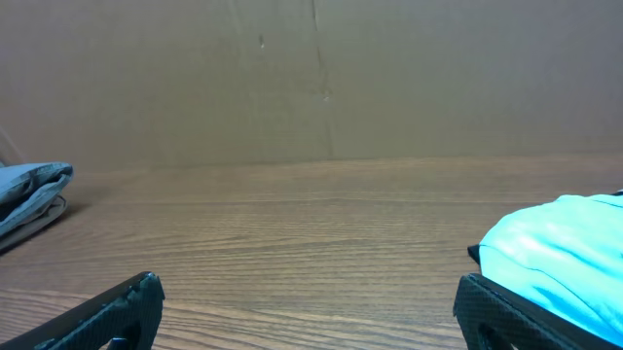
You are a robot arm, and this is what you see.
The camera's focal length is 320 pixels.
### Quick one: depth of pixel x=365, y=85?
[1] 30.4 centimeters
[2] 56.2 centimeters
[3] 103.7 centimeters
2

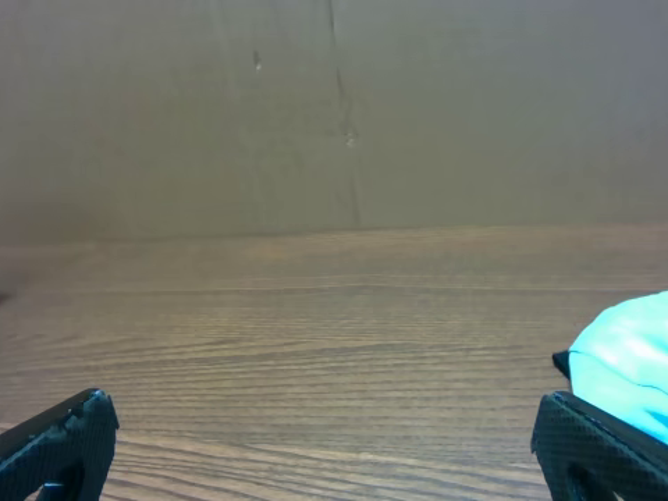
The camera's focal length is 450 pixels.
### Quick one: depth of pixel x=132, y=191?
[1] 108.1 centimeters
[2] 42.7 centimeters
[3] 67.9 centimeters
3

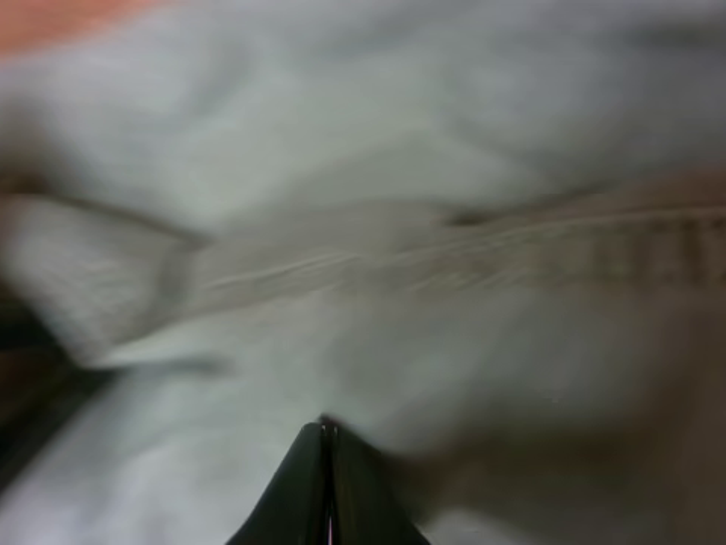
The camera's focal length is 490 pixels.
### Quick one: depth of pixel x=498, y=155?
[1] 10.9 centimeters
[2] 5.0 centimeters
1

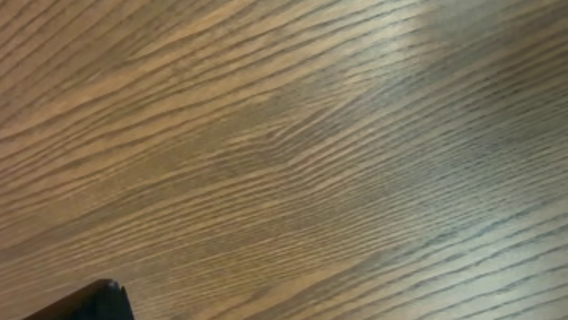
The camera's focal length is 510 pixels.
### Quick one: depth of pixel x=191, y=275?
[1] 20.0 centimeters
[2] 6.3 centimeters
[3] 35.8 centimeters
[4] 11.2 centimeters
3

